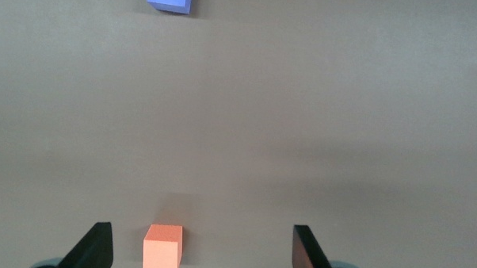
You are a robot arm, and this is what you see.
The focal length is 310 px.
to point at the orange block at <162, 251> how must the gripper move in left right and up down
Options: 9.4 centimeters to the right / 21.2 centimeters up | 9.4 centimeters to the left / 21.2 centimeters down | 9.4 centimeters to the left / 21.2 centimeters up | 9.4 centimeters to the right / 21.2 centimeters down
9.4 centimeters to the left / 21.2 centimeters down
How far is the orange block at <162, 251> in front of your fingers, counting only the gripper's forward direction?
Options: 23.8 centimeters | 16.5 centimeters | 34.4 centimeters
34.4 centimeters
